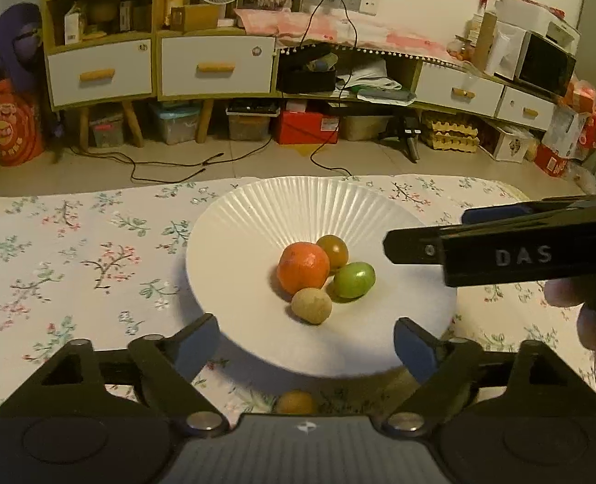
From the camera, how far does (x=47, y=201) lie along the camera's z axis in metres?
0.318

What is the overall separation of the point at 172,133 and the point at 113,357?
3.811 feet

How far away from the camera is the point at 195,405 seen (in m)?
0.065

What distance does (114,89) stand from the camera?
904mm

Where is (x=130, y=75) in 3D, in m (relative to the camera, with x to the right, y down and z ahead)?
(-0.530, -0.521, 0.893)

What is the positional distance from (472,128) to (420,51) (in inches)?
19.39

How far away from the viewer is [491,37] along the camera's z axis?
1.072m

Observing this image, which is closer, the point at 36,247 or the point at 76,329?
the point at 76,329

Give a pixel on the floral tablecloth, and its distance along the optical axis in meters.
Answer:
(41, 259), 0.260 meters

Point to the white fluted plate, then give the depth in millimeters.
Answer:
(243,222), 291 millimeters

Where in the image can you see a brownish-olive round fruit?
[333,250]

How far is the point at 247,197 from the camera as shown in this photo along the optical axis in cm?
30.6

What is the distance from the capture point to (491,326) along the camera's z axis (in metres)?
0.265

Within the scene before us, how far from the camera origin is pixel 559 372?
0.208ft

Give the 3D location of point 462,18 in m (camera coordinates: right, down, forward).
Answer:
(0.761, -1.048, 1.209)

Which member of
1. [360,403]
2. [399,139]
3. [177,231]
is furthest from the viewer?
[399,139]

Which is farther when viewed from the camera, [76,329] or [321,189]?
[321,189]

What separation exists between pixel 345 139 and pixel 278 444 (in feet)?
4.354

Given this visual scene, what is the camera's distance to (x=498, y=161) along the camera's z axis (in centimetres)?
143.4

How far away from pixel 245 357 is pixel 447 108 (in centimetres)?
134.6

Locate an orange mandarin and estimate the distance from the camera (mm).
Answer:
(303,267), 248 mm
